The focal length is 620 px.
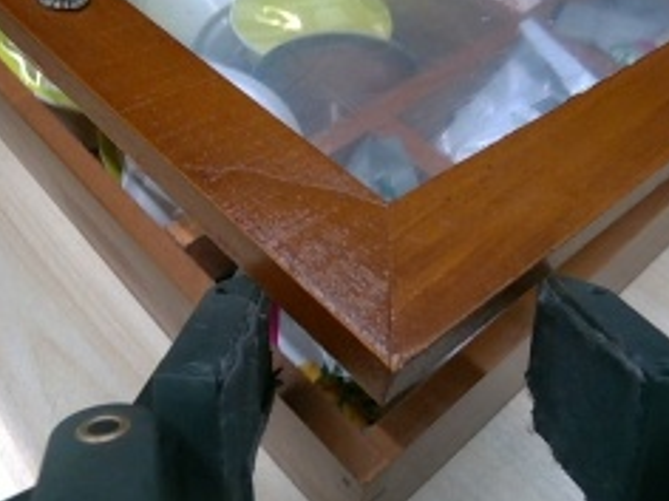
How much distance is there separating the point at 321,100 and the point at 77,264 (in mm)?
93

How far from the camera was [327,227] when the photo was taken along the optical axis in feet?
0.30

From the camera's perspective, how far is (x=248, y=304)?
8.5cm

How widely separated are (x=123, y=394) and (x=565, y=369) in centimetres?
12.1

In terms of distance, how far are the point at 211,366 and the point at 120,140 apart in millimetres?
63

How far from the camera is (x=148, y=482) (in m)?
0.06

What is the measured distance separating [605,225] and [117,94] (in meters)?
0.09

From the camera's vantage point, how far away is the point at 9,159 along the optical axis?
219 millimetres

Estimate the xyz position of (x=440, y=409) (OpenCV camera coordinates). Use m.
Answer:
(0.016, 0.024, 0.091)

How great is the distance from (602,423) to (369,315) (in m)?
0.03

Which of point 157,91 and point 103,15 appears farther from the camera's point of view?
point 103,15

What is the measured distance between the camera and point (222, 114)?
109mm

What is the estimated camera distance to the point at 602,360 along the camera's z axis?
0.07 meters

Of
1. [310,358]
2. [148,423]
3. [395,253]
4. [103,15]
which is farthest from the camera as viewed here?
[103,15]

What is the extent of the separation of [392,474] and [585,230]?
0.05 meters

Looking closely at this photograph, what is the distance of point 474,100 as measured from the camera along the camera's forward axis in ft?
0.51

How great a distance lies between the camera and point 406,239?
0.296 ft

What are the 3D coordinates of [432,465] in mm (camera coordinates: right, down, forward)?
(22, 49, 137)

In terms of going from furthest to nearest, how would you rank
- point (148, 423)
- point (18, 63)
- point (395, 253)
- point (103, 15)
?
point (18, 63) > point (103, 15) > point (395, 253) > point (148, 423)

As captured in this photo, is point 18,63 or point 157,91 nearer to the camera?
point 157,91

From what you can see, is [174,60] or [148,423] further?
[174,60]

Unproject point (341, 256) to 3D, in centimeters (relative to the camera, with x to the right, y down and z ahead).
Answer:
(0.1, 0.1, 8.7)

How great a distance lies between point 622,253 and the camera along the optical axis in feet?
0.43
